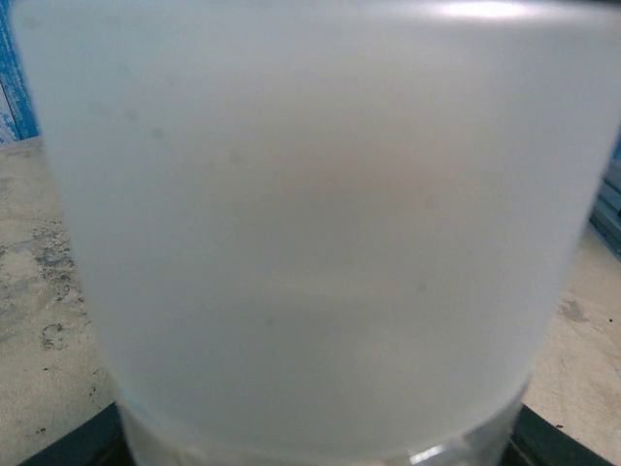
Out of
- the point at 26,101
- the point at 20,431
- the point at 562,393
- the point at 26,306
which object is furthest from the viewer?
the point at 26,101

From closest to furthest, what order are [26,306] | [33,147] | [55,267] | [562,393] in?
[562,393] → [26,306] → [55,267] → [33,147]

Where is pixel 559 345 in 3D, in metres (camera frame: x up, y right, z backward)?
(-0.063, 0.140, -0.213)

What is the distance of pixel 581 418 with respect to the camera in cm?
17.2

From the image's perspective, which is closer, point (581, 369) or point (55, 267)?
point (581, 369)

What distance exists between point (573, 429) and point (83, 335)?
0.815ft

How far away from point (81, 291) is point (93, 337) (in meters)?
0.048

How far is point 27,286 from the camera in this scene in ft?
0.798

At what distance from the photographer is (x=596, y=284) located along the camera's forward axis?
266mm

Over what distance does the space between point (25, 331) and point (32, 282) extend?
0.052 m

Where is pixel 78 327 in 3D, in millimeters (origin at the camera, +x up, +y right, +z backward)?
(-53, -133, -212)

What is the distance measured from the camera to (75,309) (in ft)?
0.742

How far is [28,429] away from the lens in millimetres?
159

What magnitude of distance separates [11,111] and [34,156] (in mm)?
122

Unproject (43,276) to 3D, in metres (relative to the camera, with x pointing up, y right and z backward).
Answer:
(-0.029, -0.182, -0.253)

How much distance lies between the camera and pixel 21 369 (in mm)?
186

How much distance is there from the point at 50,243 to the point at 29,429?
0.570 ft

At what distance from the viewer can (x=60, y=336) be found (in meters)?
0.206

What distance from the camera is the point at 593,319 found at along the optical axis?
23.3 cm

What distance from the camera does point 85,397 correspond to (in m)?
0.173

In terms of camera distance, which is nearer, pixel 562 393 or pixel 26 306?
pixel 562 393

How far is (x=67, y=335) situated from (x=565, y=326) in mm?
289
